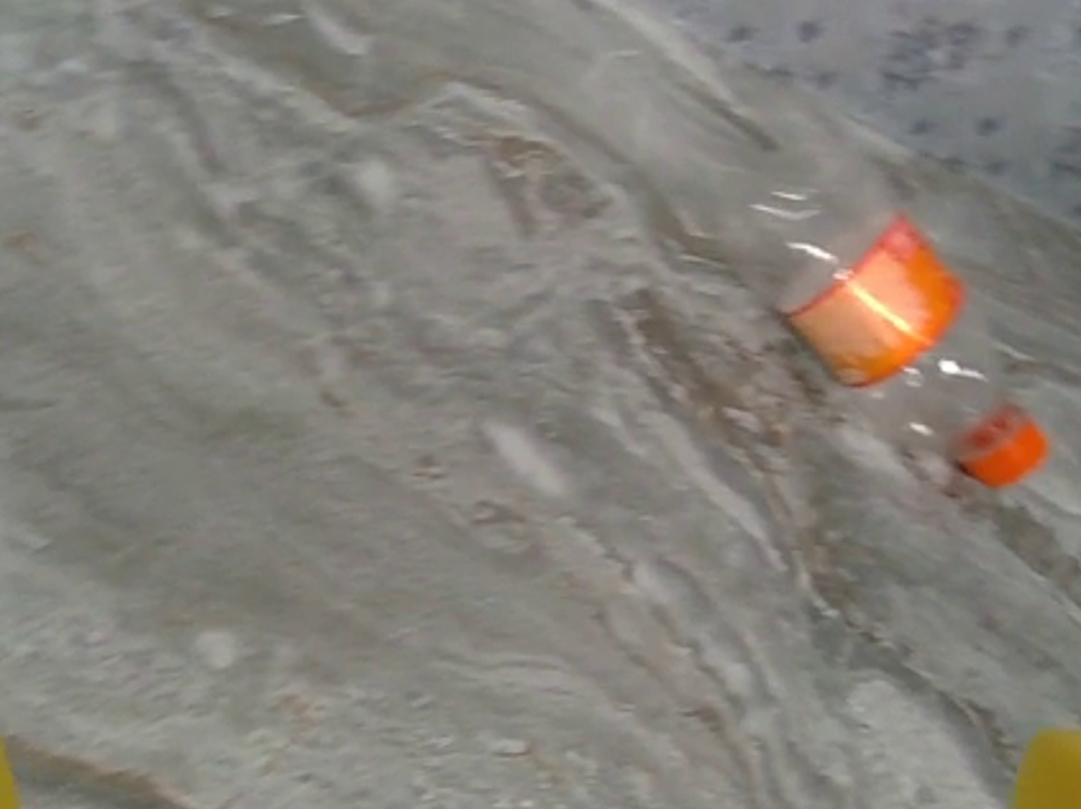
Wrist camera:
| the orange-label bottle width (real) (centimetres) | 6 |
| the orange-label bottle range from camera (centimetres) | 36 |
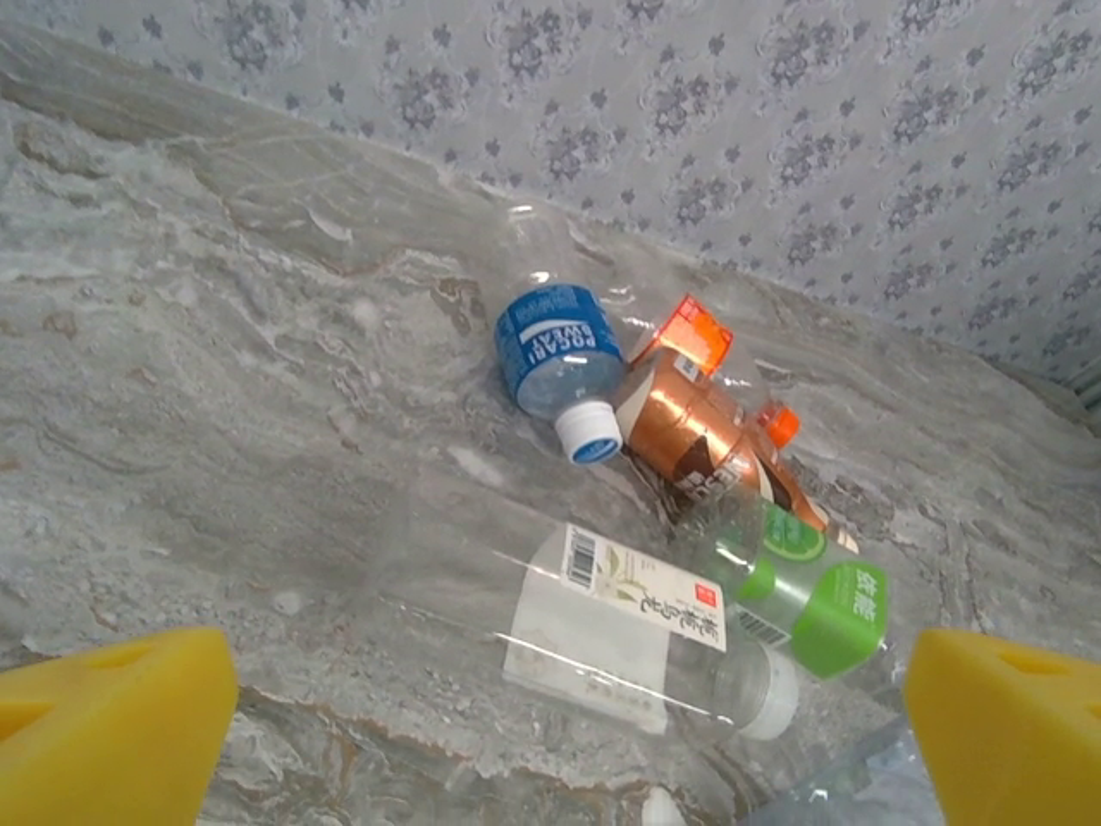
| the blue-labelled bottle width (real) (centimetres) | 6 |
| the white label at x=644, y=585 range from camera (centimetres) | 29 |
